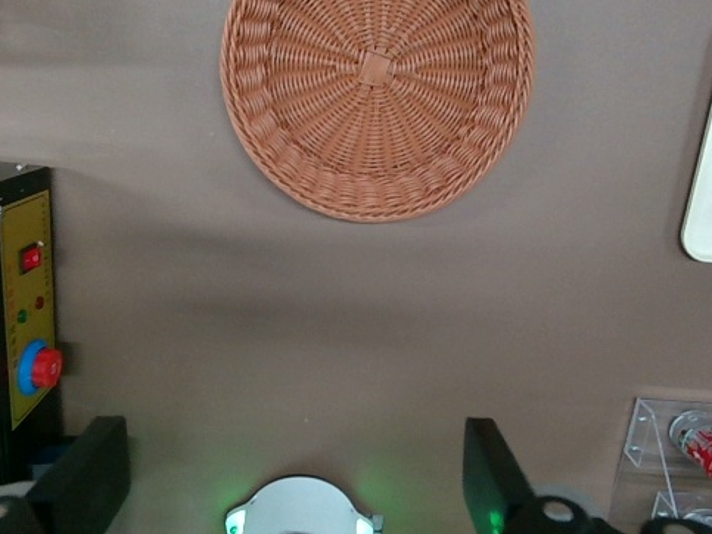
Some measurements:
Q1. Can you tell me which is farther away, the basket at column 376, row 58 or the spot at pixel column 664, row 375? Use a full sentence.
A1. For the basket at column 376, row 58 versus the spot at pixel column 664, row 375, the deeper object is the spot at pixel column 664, row 375.

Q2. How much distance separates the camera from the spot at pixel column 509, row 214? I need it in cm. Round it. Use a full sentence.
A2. Along the camera's viewing axis, the spot at pixel column 509, row 214 is 63 centimeters out.

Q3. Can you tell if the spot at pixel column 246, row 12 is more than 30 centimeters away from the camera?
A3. Yes.

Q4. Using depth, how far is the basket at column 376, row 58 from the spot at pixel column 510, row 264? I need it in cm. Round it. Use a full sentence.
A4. The basket at column 376, row 58 and the spot at pixel column 510, row 264 sit about 27 centimeters from each other.

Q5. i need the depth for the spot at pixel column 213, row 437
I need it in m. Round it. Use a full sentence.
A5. Relative to the camera, the spot at pixel column 213, row 437 sits at a depth of 0.71 meters.

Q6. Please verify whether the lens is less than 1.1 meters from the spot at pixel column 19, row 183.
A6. Yes.

